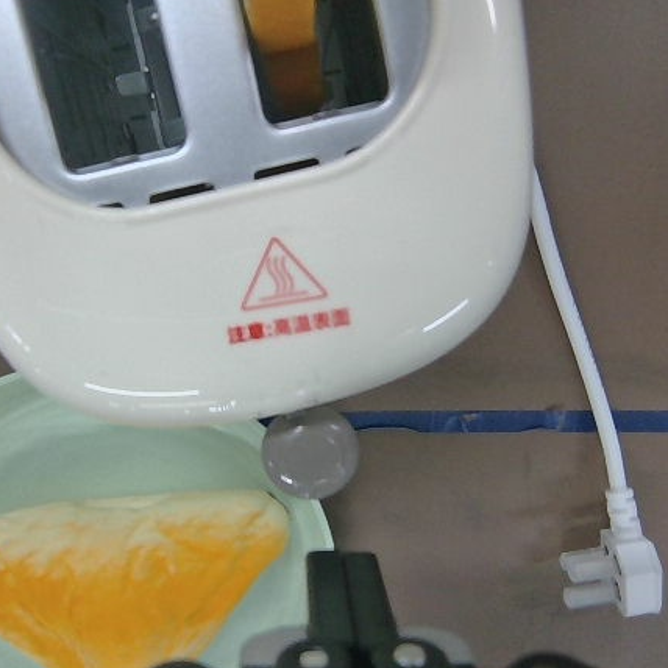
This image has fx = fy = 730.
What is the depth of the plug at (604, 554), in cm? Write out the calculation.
Actual size ≈ 3.9 cm
Edges: (560, 558), (656, 550)
Apparent size = √((656 - 560)² + (558 - 550)²) = 96 px
Depth = focal length · actual size / apparent size = 730 · 3.9 / 96 = 29.7 cm
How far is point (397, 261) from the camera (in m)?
0.15
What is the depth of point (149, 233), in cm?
14.6
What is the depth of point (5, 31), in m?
0.14
